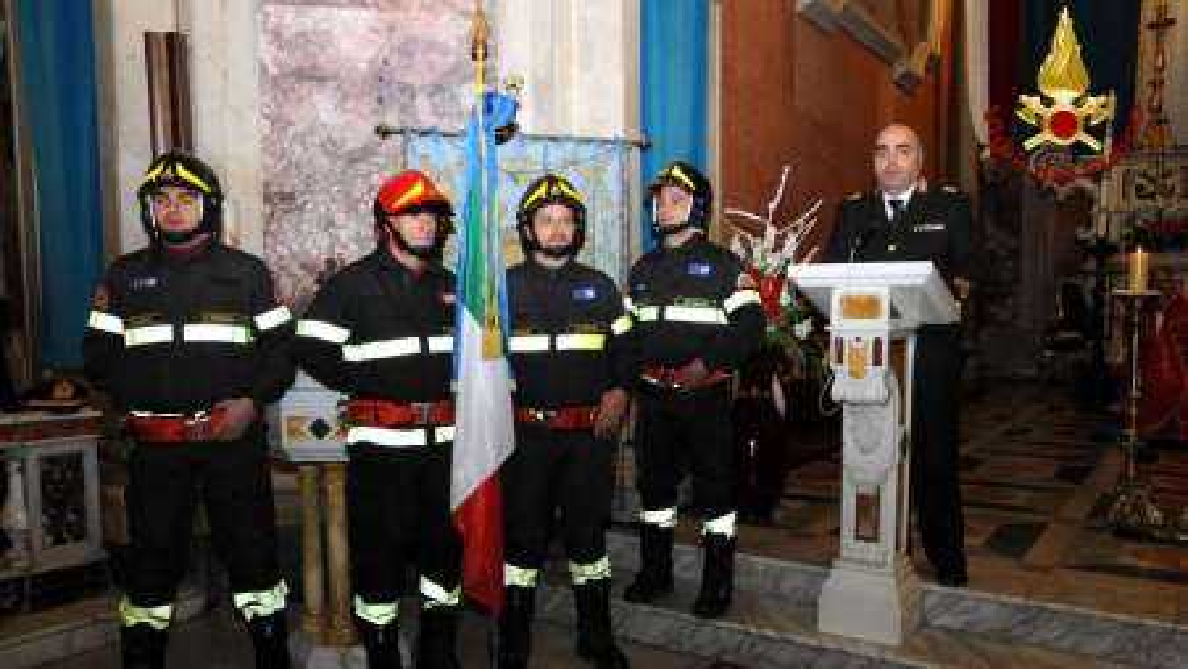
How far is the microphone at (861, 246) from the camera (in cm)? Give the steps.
Edges: (866, 229), (856, 262)
Physical size across the view ≈ 16.2 cm
Size in the image = sqrt((866 - 856)^2 + (262 - 229)^2) = 34 px
Focal length ≈ 960 px
Depth = focal length * physical size / size in the image = 960 * 16.2 / 34 = 457.4 cm
